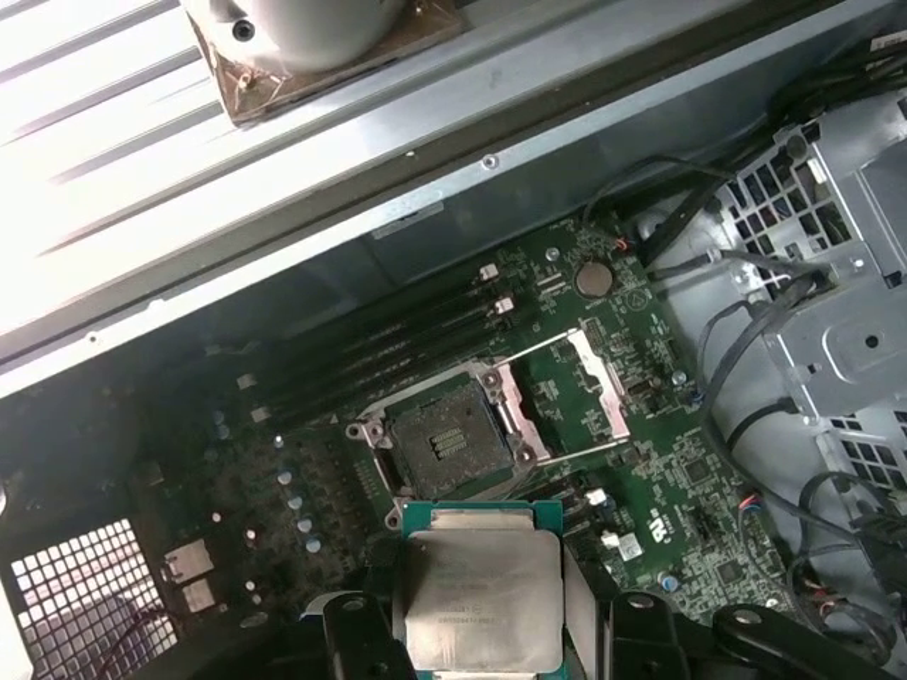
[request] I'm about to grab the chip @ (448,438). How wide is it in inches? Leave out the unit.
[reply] 2.2
